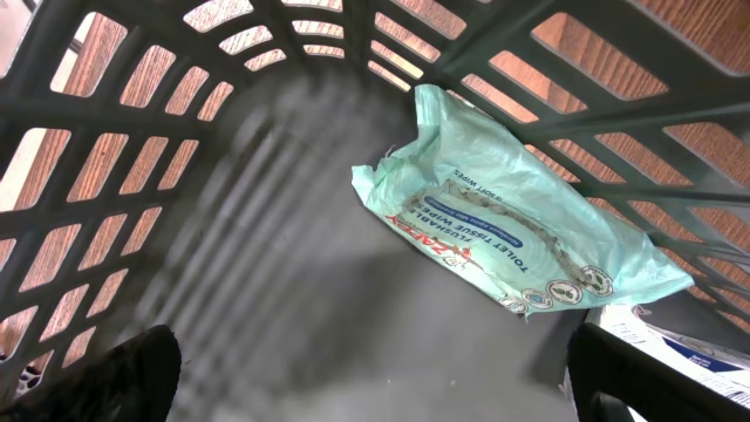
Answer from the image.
Determine whether the wipes pack at (504,223) or the basket at (142,176) is closer to the gripper's fingertip. Answer: The nearer one: the wipes pack.
